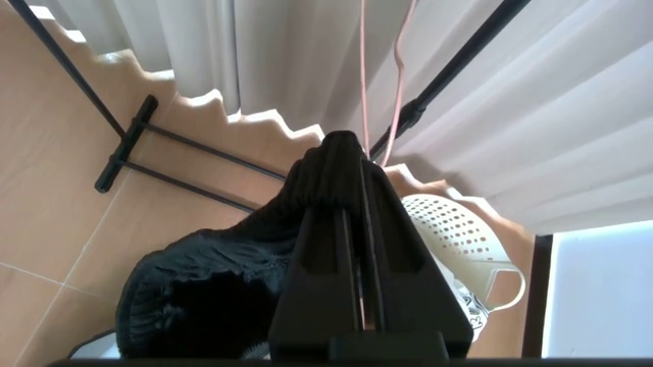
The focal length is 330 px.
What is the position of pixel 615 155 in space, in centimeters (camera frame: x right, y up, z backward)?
(76.7, 7.6, -86.6)

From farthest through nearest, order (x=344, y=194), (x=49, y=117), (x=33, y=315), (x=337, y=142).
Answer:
(x=49, y=117) > (x=33, y=315) > (x=337, y=142) > (x=344, y=194)

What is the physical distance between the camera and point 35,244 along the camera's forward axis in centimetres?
107.0

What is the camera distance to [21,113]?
1178mm

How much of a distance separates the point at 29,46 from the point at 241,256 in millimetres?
1657

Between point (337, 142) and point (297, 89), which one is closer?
point (337, 142)

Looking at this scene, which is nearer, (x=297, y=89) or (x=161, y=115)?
(x=297, y=89)

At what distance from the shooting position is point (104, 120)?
1238 millimetres

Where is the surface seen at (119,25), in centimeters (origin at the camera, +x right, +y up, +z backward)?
(-71.3, 55.0, -113.8)

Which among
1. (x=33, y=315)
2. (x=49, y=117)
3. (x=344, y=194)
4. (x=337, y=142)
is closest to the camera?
(x=344, y=194)

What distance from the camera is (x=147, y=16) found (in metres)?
0.99

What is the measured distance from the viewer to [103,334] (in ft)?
2.78

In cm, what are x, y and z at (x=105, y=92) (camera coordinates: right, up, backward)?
(-84.6, 35.5, -126.5)

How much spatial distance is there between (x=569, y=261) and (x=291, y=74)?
4.198ft

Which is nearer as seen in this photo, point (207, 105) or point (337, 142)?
point (337, 142)

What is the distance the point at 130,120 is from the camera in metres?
1.25

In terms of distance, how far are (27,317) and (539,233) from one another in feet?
6.42

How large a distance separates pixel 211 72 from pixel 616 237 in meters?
1.55

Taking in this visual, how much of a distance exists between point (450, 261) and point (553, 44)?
0.81 m

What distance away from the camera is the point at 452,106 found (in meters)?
0.91

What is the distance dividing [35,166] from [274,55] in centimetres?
93.0

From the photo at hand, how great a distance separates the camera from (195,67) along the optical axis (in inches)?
44.18

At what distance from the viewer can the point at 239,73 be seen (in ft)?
3.40
